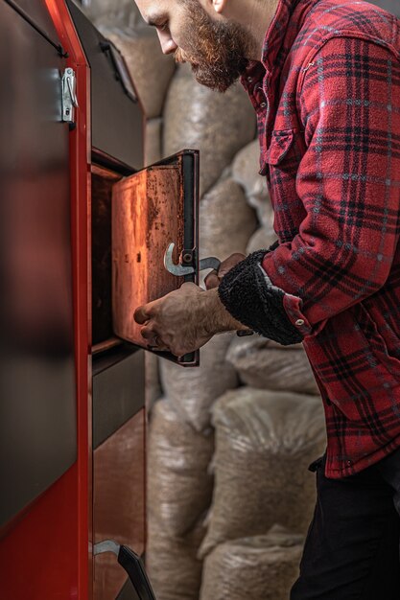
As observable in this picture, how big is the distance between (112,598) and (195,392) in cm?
108

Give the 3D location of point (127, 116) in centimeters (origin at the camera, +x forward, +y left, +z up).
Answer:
(167, 16, 41)

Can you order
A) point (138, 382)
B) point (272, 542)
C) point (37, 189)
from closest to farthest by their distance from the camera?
1. point (37, 189)
2. point (138, 382)
3. point (272, 542)

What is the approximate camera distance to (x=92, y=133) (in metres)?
1.29

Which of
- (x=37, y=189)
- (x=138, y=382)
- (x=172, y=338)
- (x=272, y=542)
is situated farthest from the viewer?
(x=272, y=542)

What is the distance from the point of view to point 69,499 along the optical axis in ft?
3.92

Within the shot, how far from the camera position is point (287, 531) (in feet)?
7.80

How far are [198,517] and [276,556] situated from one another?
36 cm

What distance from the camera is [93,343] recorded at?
1520mm

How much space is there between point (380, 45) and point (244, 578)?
70.3 inches

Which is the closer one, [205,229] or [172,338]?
[172,338]

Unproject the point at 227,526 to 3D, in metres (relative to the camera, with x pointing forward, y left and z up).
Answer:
(2.41, -0.09, -0.74)

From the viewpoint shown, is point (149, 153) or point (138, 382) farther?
point (149, 153)

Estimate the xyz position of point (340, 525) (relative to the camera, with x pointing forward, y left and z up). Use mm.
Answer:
(1277, -241, -389)

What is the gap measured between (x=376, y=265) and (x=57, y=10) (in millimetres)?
656

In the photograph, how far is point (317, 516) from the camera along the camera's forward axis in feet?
4.43

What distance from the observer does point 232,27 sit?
1.20m

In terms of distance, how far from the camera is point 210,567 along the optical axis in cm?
242

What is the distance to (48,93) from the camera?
108cm

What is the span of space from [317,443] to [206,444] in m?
0.42

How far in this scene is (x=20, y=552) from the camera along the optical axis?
1196 millimetres

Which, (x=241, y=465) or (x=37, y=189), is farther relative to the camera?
(x=241, y=465)

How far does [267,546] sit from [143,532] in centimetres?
63
